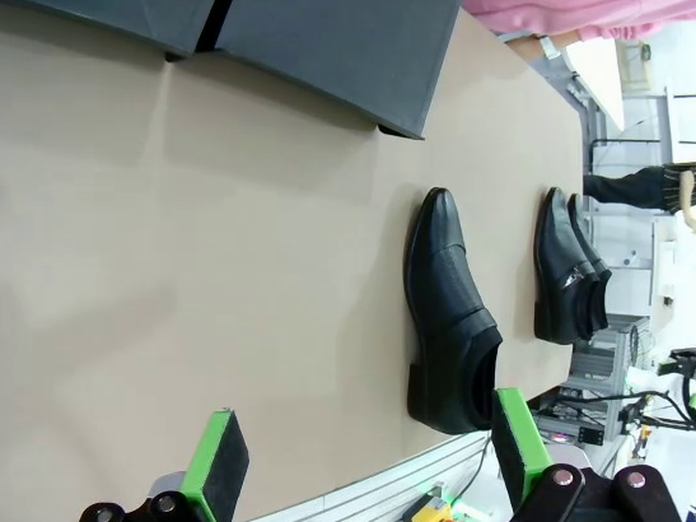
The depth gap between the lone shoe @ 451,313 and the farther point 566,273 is 0.250 m.
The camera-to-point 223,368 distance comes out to 0.348 m.
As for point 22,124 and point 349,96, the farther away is point 349,96.
